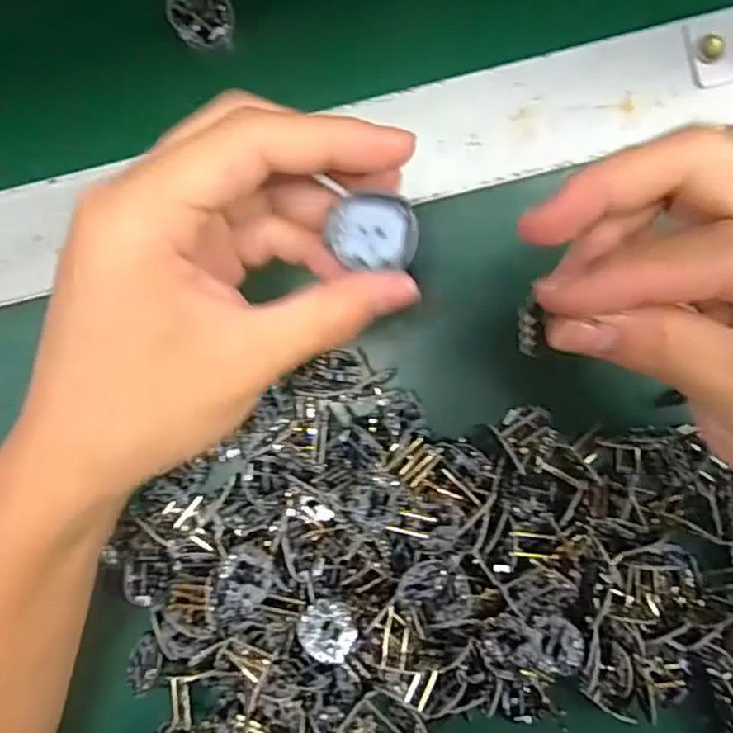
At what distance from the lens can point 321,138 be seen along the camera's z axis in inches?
6.80

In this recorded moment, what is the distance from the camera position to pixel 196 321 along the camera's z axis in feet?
0.57

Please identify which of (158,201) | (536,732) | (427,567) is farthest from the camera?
(536,732)

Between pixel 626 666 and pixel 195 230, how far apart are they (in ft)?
0.80

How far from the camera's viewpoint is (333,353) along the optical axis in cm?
29.2

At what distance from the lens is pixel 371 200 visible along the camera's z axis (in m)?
0.20

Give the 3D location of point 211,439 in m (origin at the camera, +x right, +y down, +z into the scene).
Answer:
(-0.046, 0.022, 0.196)

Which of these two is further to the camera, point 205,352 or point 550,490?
point 550,490

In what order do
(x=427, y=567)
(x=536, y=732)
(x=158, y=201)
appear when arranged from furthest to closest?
(x=536, y=732) → (x=427, y=567) → (x=158, y=201)

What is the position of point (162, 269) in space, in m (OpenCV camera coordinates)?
(-0.052, -0.024, 0.167)

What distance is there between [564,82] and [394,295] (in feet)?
0.51

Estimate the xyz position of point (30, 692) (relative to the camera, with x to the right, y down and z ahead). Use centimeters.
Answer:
(-12.2, 11.8, 23.8)

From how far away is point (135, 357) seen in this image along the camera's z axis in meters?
0.17

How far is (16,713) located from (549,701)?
216mm

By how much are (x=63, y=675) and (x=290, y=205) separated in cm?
19.8

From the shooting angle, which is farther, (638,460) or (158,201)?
(638,460)

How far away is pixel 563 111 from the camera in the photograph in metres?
0.29

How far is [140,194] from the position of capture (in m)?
0.16

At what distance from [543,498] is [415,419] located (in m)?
0.06

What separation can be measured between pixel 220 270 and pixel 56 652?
15.1 cm

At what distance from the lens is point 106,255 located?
16.3 centimetres

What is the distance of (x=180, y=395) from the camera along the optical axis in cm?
18.1

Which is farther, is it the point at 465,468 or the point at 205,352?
the point at 465,468
